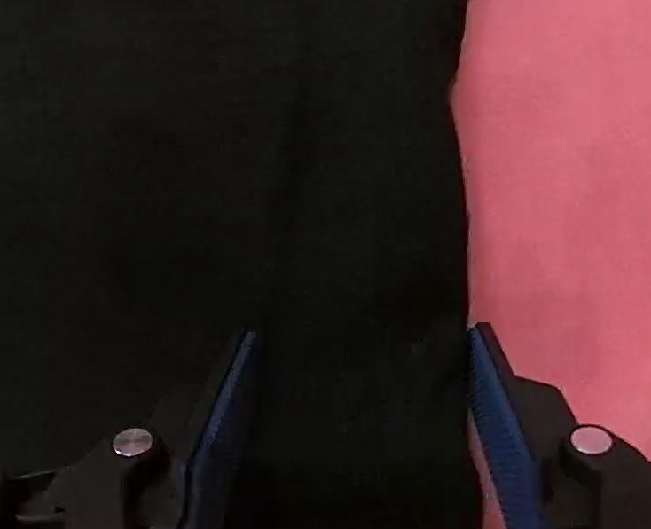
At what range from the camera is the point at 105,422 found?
0.410 ft

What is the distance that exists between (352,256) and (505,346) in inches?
1.89

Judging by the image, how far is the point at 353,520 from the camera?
4.60 inches

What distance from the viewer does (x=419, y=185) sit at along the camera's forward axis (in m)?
0.13

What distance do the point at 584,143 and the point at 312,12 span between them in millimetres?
88

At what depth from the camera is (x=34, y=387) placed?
12.8 cm

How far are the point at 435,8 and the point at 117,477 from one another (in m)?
0.14

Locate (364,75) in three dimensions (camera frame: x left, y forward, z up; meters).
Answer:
(-0.010, 0.135, 0.048)

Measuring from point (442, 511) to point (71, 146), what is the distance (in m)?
0.13

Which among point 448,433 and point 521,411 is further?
point 448,433

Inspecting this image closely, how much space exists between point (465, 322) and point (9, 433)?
0.401ft

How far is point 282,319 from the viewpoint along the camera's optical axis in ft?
0.41

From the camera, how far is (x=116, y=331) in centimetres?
13.0

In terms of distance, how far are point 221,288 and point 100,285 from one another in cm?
3.3

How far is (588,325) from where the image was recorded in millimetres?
136

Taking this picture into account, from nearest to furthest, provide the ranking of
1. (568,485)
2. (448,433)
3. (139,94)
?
(568,485) < (448,433) < (139,94)

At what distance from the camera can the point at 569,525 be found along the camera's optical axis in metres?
0.07

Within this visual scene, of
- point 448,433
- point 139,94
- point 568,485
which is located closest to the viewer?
point 568,485

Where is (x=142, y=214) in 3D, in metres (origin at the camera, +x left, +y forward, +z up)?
(0.046, 0.133, 0.012)

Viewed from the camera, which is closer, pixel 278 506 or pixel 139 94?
pixel 278 506

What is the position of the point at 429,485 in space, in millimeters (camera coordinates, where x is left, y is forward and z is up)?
(-22, 114, -50)

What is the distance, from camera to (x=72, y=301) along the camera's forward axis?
5.21 inches

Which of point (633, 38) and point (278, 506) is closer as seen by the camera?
point (278, 506)
